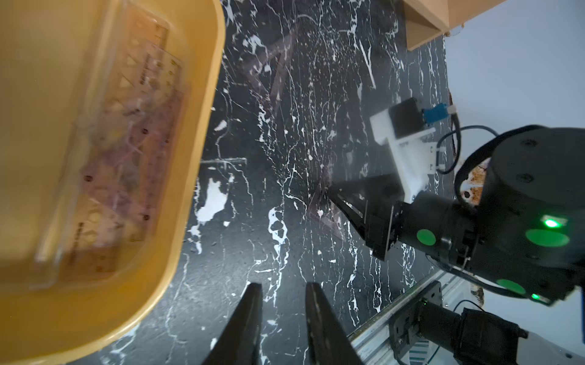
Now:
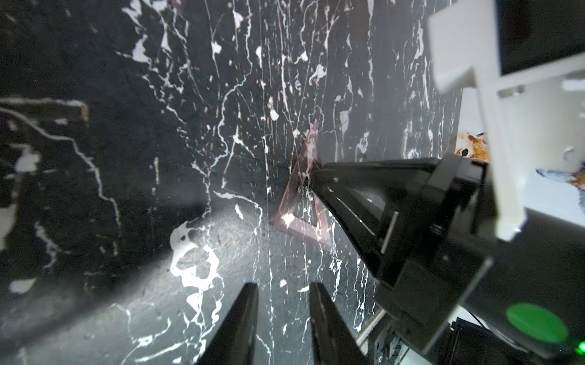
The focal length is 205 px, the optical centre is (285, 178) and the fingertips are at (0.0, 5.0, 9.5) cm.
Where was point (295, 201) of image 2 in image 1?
[323, 203]
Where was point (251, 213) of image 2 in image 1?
[301, 207]
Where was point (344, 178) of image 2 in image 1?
[349, 187]
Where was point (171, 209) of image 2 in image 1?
[269, 200]
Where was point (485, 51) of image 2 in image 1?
[389, 132]
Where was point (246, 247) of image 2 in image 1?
[300, 225]
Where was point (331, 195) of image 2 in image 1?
[340, 199]
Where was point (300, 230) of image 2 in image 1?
[327, 221]
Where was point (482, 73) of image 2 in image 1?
[390, 139]
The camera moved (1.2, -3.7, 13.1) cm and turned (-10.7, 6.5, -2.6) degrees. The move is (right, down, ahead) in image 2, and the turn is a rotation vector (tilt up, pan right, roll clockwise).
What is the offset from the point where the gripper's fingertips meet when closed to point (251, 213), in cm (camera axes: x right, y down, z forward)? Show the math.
Same point in image 1: (301, 207)
Lens distortion: small
Without the rotation = (301, 207) rotated by (10.7, -6.5, 2.6) degrees = (277, 169)
Parallax in y = 169 − 213 = -44 px
Pixels from centre = 169 − 178 = -9 px
Depth = (focal length × move down − pixels from centre × move ahead) ÷ parallax = (205 × (-3.7) − (-9) × 13.1) ÷ (-44) = (-758.5 − (-117.9)) ÷ (-44) = -640.6 ÷ (-44) = 14.6 cm
Right of the camera ≈ -2.4 cm
Down from the camera ≈ 2.3 cm
Offset = (right, down, depth) − fingertips = (-2.4, 2.3, 14.6) − (0.0, 5.0, 9.5) = (-2.4, -2.7, 5.1) cm
Between the fingers? no
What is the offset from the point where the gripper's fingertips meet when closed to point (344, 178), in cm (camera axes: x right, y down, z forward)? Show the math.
Same point in image 1: (349, 187)
Lens distortion: small
Without the rotation = (349, 187) rotated by (10.7, -6.5, 2.6) degrees = (325, 151)
Parallax in y = 151 − 178 = -27 px
Pixels from centre = 151 − 178 = -27 px
Depth = (focal length × move down − pixels from centre × move ahead) ÷ parallax = (205 × (-3.7) − (-27) × 13.1) ÷ (-27) = (-758.5 − (-353.7)) ÷ (-27) = -404.8 ÷ (-27) = 15.0 cm
Right of the camera = (x − centre x) × depth ÷ focal length = (344 − 285) × 15.0 ÷ 205 = 4.3 cm
Down from the camera = (y − centre y) × depth ÷ focal length = (178 − 178) × 15.0 ÷ 205 = 0.0 cm
Offset = (right, down, depth) − fingertips = (4.3, 0.0, 15.0) − (0.0, 5.0, 9.5) = (4.3, -5.0, 5.5) cm
Between the fingers? no
